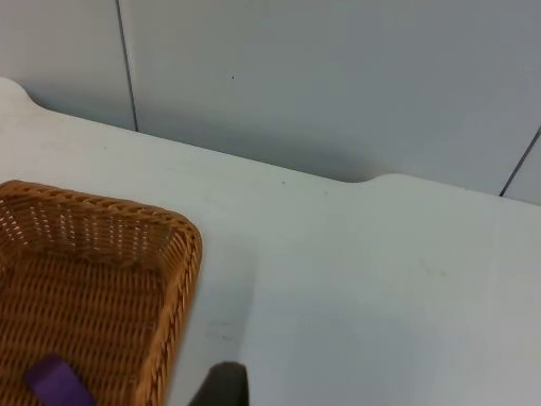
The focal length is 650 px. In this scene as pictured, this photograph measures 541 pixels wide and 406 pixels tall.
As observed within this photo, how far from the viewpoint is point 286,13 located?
0.55m

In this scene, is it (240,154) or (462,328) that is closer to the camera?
(462,328)

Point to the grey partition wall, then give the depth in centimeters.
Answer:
(364, 55), 56.9 centimeters

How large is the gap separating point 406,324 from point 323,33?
26.6 centimetres

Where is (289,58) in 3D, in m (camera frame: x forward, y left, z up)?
(0.595, -0.017, 0.130)

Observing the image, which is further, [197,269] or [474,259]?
[474,259]

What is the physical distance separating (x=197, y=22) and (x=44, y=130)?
0.22 m

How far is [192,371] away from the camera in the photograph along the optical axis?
53.6 cm

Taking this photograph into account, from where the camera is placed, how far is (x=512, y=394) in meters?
0.54

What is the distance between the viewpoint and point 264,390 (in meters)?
0.53

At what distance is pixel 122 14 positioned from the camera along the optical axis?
60.4 cm

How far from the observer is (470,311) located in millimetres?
588

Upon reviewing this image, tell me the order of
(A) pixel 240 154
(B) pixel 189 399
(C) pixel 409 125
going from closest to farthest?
1. (B) pixel 189 399
2. (C) pixel 409 125
3. (A) pixel 240 154

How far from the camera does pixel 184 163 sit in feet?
2.21

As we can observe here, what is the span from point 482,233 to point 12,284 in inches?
17.47

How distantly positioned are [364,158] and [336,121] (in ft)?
0.19

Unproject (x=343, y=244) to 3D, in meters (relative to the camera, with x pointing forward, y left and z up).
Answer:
(0.625, -0.071, -0.041)

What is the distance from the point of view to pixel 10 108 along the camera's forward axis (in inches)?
27.71
